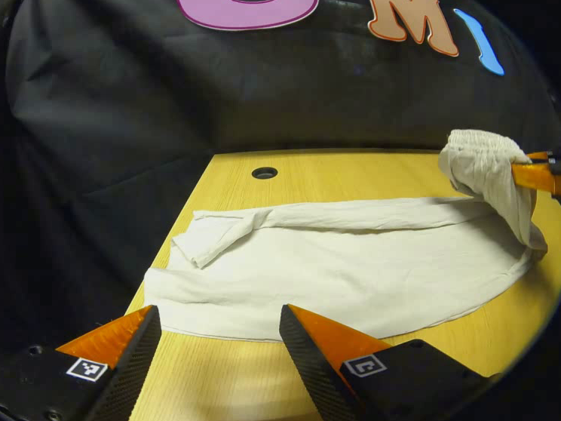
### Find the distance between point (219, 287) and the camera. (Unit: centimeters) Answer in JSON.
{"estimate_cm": 22.2}

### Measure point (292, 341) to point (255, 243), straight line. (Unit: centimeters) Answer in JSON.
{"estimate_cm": 17.6}

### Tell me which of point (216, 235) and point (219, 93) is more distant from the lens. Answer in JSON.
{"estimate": "point (219, 93)"}

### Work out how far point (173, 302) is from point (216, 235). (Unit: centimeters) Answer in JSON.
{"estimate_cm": 11.7}

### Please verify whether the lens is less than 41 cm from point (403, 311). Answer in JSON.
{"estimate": true}

